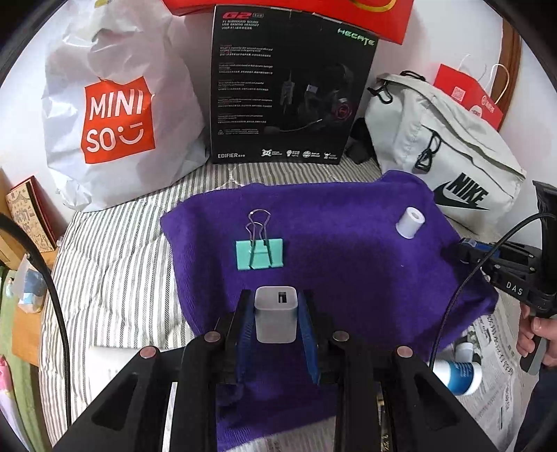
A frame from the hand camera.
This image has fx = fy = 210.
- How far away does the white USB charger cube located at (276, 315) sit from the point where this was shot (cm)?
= 11.2
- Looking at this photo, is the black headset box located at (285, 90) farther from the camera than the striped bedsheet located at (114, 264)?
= yes
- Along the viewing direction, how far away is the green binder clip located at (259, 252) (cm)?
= 18.8
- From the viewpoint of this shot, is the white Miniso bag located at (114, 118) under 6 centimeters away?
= no
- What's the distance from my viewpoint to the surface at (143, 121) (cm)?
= 14.7
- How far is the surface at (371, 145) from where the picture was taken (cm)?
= 34.6
